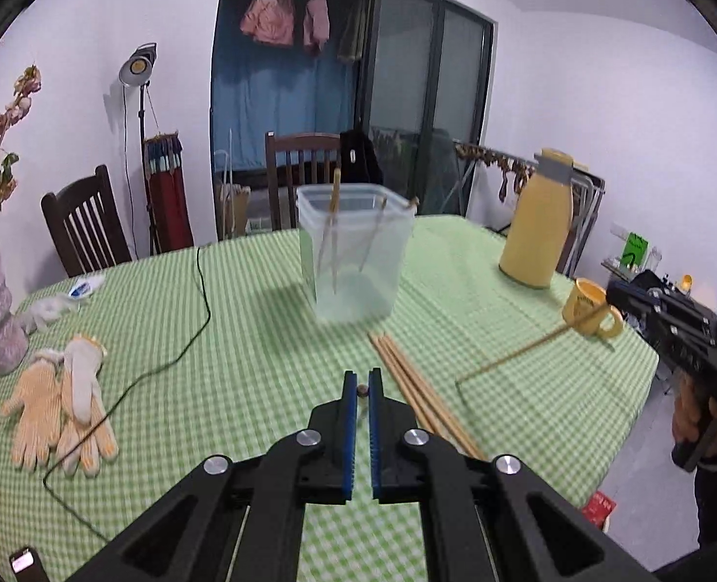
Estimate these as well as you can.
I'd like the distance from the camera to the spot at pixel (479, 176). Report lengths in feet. ~9.0 feet
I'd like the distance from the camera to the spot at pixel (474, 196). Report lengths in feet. ~9.3 feet
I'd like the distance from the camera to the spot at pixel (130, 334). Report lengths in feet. ~1.2 feet
